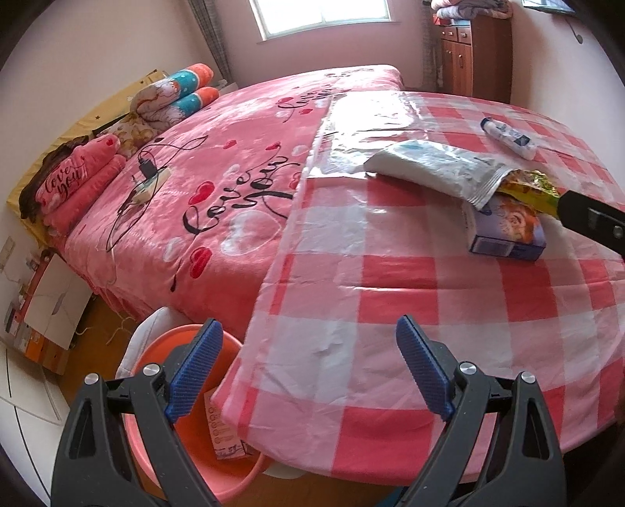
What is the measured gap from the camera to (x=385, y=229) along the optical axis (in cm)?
19.4

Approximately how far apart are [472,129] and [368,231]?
0.273 metres

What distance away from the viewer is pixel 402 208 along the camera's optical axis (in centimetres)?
20.3

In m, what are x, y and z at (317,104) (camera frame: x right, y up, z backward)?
(0.030, 0.527, -0.718)

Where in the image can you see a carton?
(224,433)

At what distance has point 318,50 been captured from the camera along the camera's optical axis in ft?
6.092

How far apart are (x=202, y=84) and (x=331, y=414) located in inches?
88.05

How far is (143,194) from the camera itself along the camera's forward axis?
2.039 feet

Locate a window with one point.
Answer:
(324, 15)

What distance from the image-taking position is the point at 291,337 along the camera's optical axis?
6.24 inches

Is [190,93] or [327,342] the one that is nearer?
[327,342]

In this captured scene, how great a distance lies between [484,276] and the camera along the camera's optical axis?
5.73 inches

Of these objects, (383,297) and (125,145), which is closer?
(383,297)

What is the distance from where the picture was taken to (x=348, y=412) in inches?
4.72

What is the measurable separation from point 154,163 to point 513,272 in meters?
1.202

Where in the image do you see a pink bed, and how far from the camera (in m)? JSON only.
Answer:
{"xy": [234, 164], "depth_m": 0.585}

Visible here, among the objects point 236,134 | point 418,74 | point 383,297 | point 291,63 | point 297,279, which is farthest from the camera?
point 291,63

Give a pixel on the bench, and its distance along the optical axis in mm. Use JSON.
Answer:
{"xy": [429, 304], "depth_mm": 147}

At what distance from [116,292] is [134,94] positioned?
199.3 centimetres

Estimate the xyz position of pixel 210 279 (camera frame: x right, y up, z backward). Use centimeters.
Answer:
(-14.9, -3.7, -34.0)

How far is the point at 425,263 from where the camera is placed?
0.547 feet
